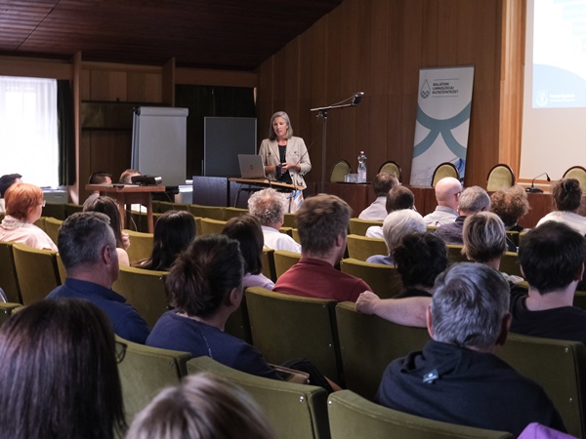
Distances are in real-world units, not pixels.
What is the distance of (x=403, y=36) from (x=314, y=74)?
197cm

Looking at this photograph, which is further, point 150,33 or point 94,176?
point 150,33

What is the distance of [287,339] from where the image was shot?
3785 millimetres

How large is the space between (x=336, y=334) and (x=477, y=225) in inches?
41.1

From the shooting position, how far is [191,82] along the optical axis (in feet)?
49.7

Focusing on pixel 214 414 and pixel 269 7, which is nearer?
pixel 214 414

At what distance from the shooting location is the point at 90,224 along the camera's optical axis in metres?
3.72

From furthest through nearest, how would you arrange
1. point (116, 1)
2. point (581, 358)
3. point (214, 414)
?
point (116, 1)
point (581, 358)
point (214, 414)

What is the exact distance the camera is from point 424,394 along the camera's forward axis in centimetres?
232

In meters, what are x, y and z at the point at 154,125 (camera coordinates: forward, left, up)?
(13.99, 2.15, 1.47)

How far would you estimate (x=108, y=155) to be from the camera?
1447 centimetres

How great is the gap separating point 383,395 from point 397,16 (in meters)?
12.1

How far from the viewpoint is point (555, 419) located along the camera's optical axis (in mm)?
2271

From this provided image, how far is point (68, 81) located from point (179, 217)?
33.1 ft

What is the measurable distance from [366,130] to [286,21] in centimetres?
223

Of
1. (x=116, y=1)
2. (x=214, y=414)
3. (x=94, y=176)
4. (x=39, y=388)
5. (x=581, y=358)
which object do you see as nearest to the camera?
(x=214, y=414)

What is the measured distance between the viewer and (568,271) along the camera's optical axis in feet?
10.9

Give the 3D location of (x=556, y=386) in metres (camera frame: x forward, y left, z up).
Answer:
(2.87, -0.85, -0.54)

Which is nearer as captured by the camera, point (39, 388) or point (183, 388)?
point (183, 388)

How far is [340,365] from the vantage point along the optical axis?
371 centimetres

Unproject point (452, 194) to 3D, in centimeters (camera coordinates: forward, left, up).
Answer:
(698, -125, 20)

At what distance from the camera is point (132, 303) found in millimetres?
4615

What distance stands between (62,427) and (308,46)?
14.2 m
